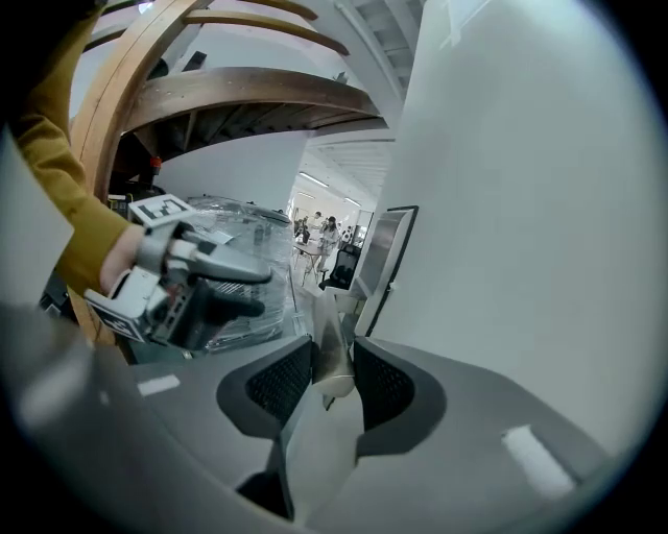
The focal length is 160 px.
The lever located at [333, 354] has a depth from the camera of 10.3 cm.
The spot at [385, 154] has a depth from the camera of 206.3 cm.
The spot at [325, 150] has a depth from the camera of 275.8 cm.
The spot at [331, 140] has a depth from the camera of 202.6 cm.
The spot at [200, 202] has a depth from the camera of 61.6 cm.
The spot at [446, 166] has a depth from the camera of 10.1 cm.
